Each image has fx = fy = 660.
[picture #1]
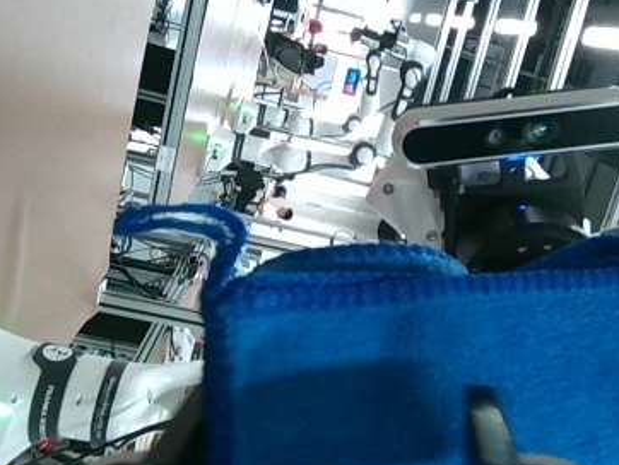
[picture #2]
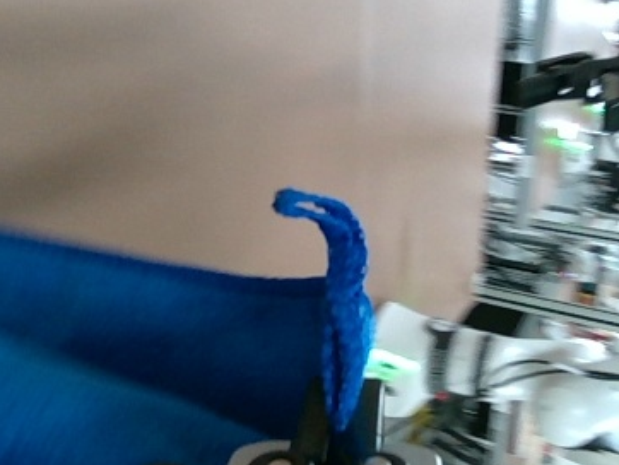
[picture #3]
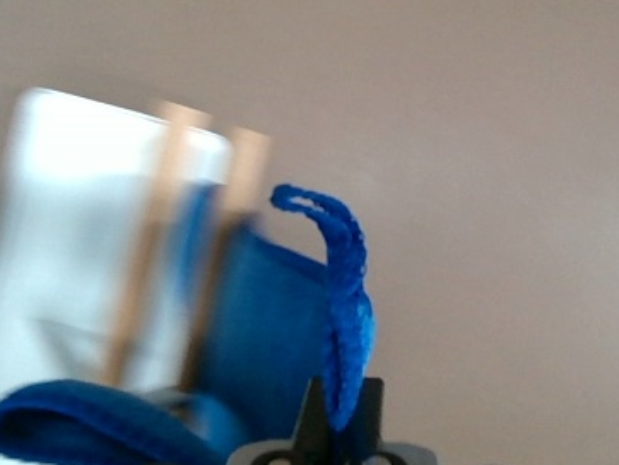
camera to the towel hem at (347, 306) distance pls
5.5 inches
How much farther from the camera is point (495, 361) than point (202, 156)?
6.2 inches
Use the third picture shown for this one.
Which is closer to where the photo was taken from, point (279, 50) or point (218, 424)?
point (218, 424)
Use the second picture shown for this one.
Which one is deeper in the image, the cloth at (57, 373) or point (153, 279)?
point (153, 279)
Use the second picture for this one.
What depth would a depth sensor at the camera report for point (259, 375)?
8.4 inches
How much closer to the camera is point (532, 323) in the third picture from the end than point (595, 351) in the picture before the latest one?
33.3 inches
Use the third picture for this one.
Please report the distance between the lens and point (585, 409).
24.4 inches
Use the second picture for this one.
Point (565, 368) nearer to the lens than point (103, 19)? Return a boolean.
false
